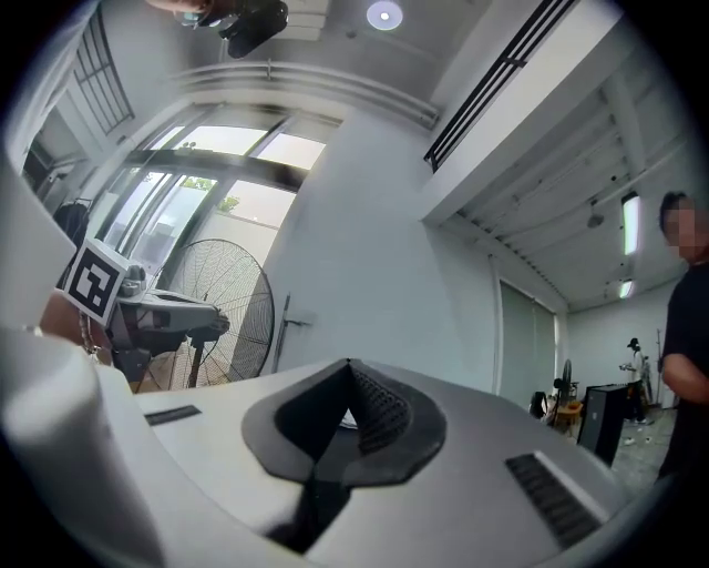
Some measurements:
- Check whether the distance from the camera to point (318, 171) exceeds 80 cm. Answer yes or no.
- Yes
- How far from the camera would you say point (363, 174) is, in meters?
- Around 1.535 m
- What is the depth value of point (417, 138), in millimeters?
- Around 2232 mm
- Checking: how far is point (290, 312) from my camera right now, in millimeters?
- Around 990 mm
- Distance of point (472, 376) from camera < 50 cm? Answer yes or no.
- No
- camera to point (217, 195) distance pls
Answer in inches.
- Around 54.2 in
